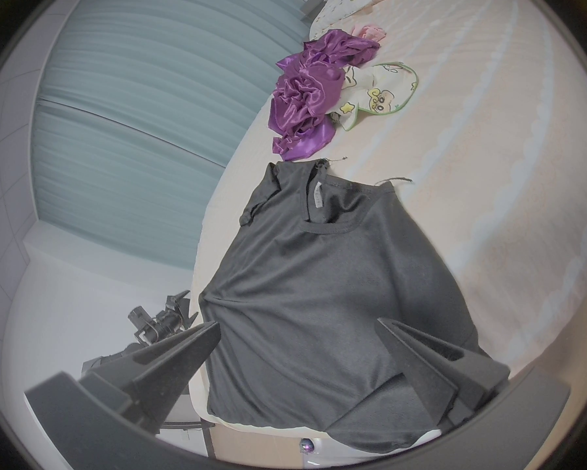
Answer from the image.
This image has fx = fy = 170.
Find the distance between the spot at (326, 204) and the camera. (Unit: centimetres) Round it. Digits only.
19
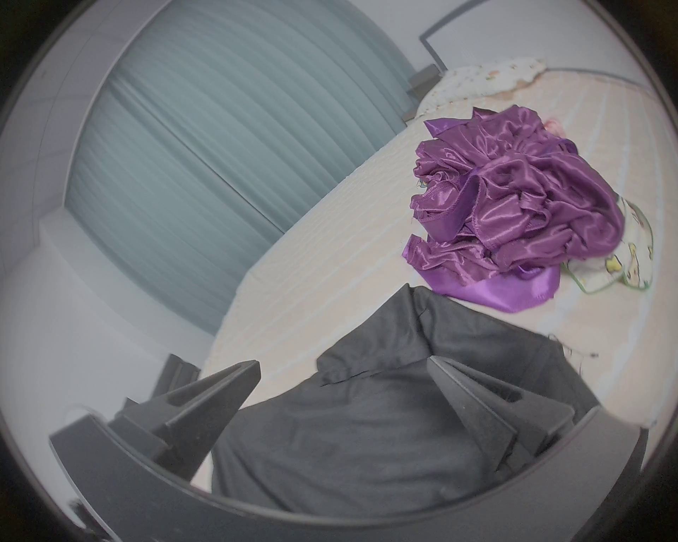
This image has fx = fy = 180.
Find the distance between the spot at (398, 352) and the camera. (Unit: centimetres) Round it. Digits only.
18
